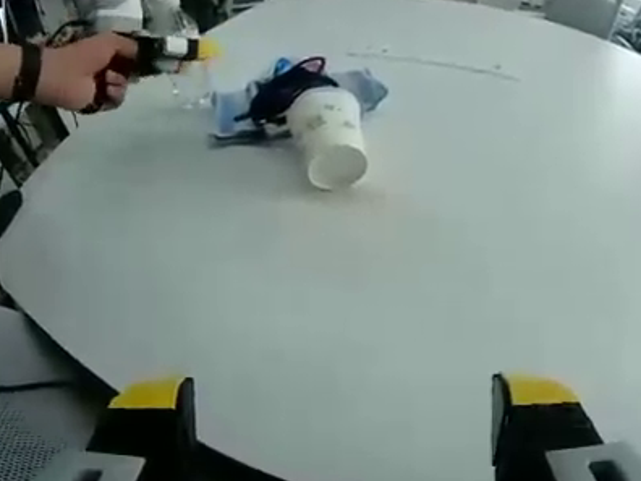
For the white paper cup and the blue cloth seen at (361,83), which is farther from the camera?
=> The blue cloth
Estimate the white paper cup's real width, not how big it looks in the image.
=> 5.7 cm
